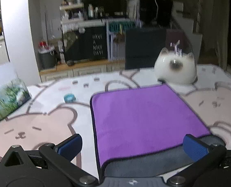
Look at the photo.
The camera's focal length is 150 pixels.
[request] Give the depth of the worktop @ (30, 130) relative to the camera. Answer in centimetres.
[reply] 38.1 cm.
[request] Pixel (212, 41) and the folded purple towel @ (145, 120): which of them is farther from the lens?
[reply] Pixel (212, 41).
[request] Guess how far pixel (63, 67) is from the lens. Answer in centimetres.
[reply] 210.7 cm.
